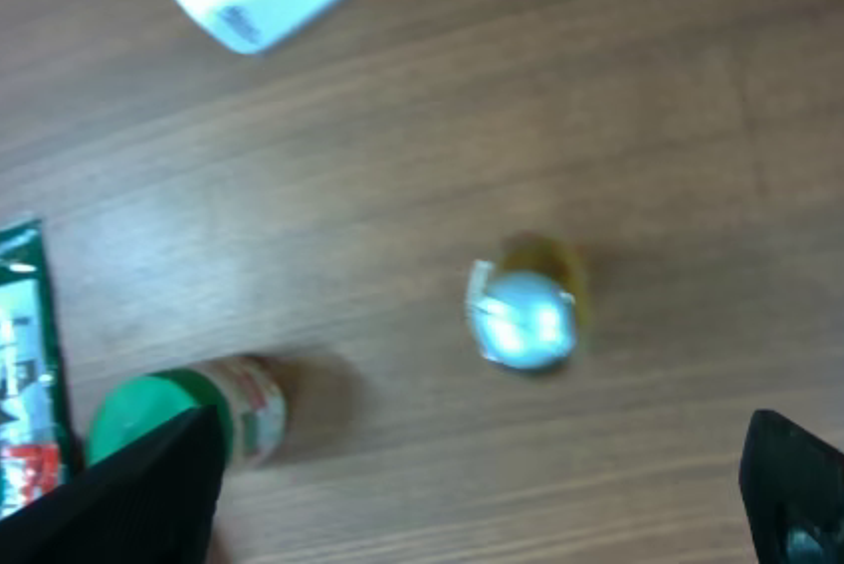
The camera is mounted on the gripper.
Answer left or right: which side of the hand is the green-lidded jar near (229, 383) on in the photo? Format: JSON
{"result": "left"}
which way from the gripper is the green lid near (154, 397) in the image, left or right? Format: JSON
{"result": "left"}
